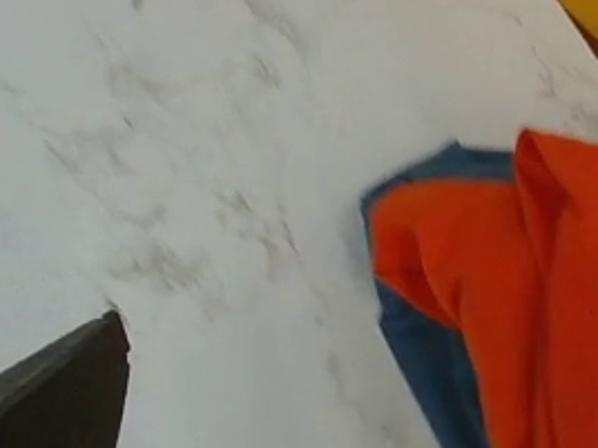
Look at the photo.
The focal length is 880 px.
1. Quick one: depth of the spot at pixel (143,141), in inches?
About 16.2 inches.
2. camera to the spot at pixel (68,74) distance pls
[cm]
I'd say 42.7 centimetres.
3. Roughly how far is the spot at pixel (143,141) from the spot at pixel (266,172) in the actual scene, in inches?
Best guess: 2.3 inches.
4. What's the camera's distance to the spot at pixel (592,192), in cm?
That's 31.9 centimetres.
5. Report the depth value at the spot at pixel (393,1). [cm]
About 46.9 centimetres.
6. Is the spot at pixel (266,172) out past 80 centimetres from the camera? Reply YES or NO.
NO
